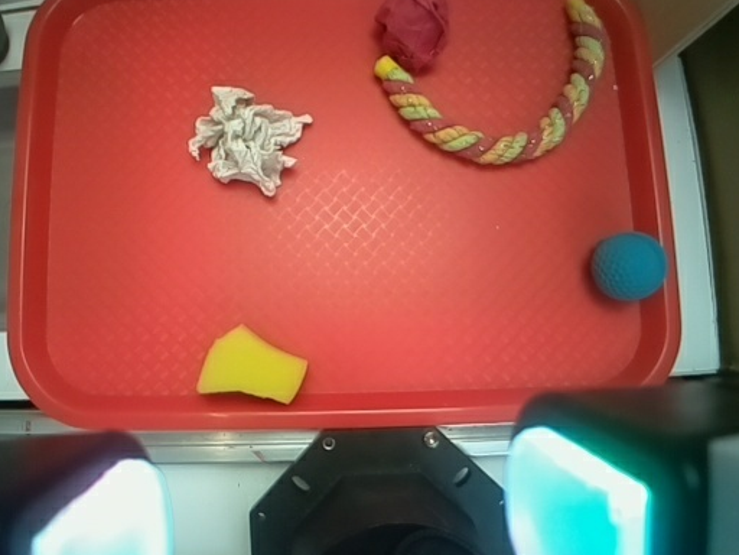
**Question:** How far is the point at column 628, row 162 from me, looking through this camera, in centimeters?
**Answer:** The z-distance from the camera to the point at column 628, row 162 is 32.0 cm.

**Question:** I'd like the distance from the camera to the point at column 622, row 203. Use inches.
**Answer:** The camera sees the point at column 622, row 203 at a depth of 12.5 in.

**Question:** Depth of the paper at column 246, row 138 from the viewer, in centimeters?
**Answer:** The range from the camera to the paper at column 246, row 138 is 28.2 cm.

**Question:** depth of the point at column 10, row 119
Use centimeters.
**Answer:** From the lens, the point at column 10, row 119 is about 28.9 cm away.

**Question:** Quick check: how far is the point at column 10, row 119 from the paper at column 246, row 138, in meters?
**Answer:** Measured point to point, the point at column 10, row 119 and the paper at column 246, row 138 are 0.163 m apart.

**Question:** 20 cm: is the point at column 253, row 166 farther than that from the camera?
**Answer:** Yes.

